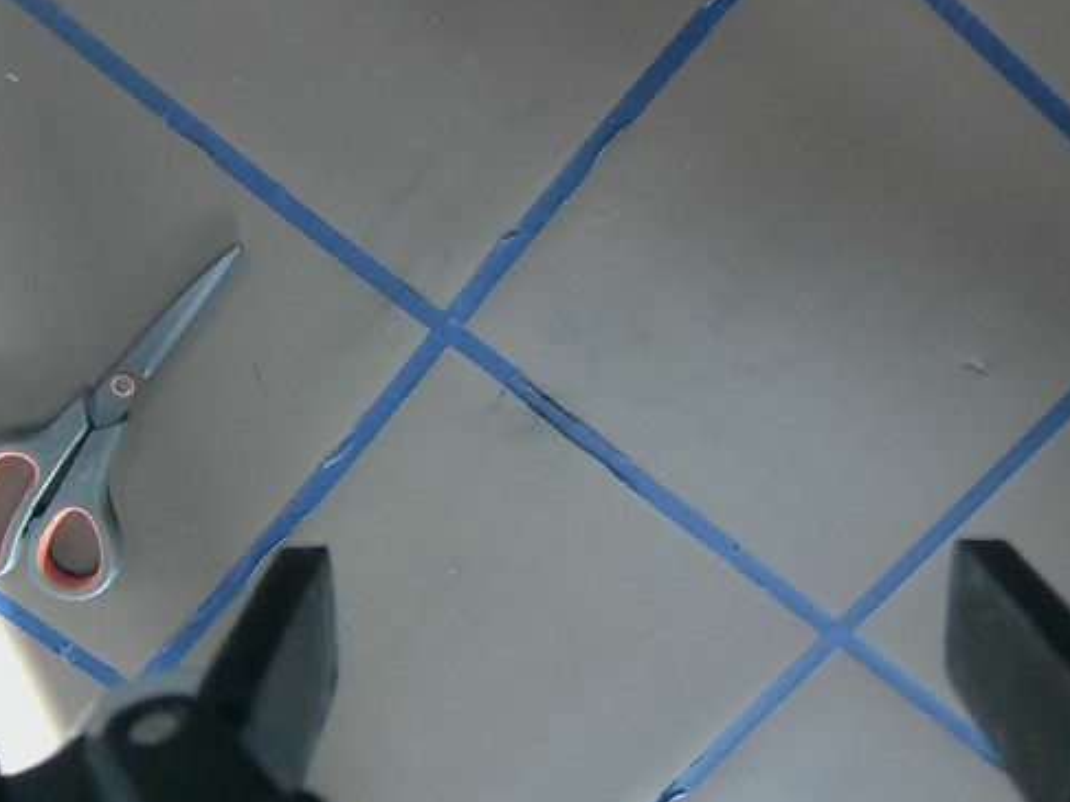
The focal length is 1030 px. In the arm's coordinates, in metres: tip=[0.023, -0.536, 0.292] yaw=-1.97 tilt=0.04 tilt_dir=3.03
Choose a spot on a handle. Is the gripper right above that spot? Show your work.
Handle: at (9, 475)
Where the gripper would land: (602, 235)
Gap right in the picture ≈ -0.267 m
Gap up in the picture ≈ -0.102 m
Picture right, in the arm's axes = (cos(yaw), sin(yaw)) = (cos(-1.97), sin(-1.97)) = (-0.389, -0.921)
Picture up, in the arm's axes = (-sin(yaw), cos(yaw)) = (0.921, -0.389)
Move = gap right × picture right + gap up × picture up = -0.267 × (-0.389, -0.921) + (-0.102) × (0.921, -0.389) = (0.010, 0.286) m
Target = tip + move = (0.023, -0.536) + (0.010, 0.286) = (0.033, -0.250) m
Length of the move = √(0.010² + 0.286²) = 0.286 m
Lined up (within 0.02 m)? 0.286 ≥ 0.02, so no
